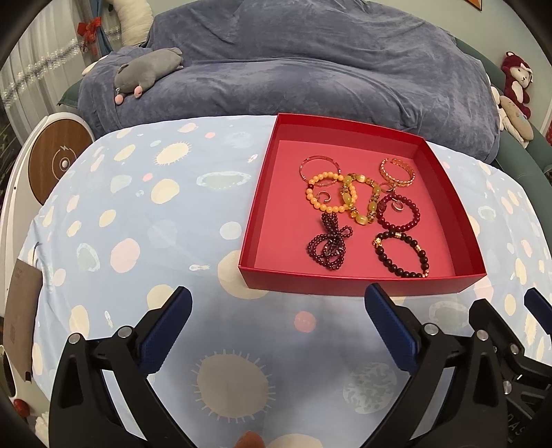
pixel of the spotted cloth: column 138, row 224
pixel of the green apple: not in this picture
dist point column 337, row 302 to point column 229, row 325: 9.8cm
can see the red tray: yep
